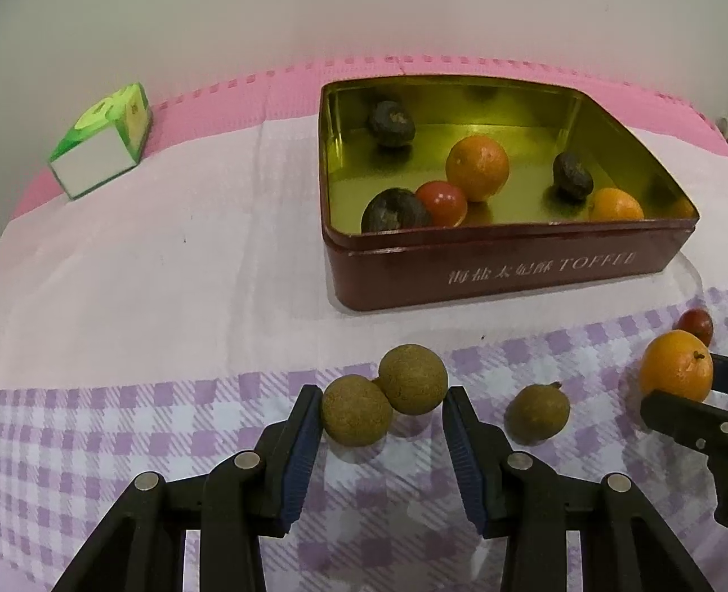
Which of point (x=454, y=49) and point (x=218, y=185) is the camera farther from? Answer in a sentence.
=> Given point (x=454, y=49) and point (x=218, y=185), the farther one from the lens is point (x=454, y=49).
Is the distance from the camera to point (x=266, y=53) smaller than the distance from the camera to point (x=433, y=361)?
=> no
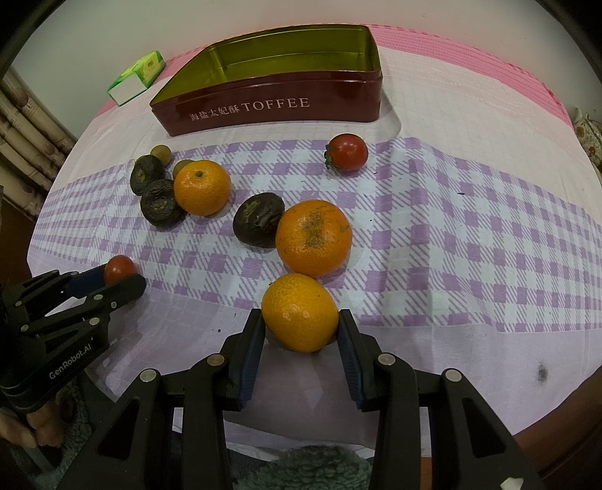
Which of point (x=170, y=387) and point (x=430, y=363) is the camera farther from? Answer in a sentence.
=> Given point (x=170, y=387) and point (x=430, y=363), the farther one from the lens is point (x=430, y=363).
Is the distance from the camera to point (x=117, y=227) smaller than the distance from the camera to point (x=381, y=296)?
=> no
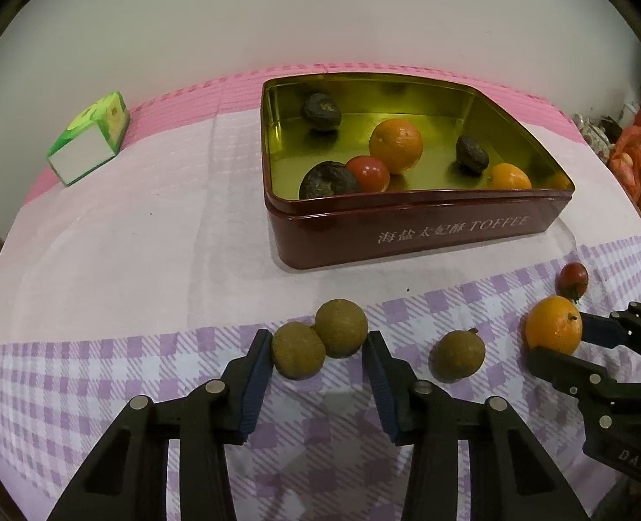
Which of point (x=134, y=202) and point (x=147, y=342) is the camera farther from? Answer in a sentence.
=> Given point (x=134, y=202) and point (x=147, y=342), the farther one from the lens is point (x=134, y=202).
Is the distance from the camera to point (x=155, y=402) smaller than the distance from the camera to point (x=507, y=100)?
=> yes
